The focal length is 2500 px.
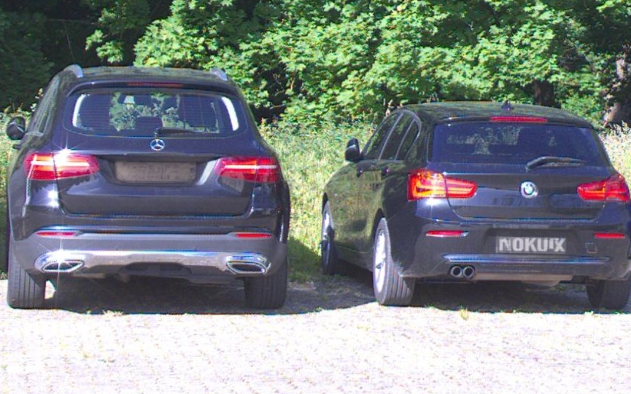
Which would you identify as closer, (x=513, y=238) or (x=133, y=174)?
(x=133, y=174)

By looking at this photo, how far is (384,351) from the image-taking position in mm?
14829

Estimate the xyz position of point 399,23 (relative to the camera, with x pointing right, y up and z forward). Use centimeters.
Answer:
(101, 207, 2998)

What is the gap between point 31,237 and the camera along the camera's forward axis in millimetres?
19847

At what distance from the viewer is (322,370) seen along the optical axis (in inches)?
545

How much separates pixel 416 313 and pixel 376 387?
146 inches

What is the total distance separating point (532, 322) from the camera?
1653 centimetres

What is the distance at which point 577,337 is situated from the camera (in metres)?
15.8

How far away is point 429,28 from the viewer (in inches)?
1158

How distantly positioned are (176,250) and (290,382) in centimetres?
301

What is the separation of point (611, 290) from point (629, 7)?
54.1ft

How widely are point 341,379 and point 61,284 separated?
143 inches

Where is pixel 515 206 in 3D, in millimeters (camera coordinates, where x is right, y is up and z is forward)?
(1335, -65, 16701)

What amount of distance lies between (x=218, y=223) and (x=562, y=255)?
2.36 metres

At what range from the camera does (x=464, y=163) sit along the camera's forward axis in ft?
55.2

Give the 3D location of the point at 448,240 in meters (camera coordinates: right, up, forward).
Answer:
(0.88, -0.29, 16.54)

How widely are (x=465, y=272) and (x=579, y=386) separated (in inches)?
136

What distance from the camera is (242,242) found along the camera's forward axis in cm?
1605

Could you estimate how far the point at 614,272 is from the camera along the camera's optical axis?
16726mm
